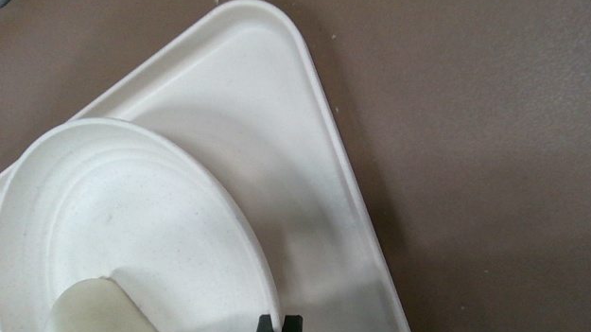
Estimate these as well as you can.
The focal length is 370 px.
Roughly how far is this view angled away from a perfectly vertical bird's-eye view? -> 26°
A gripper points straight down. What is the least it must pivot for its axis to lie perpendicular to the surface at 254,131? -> 0°
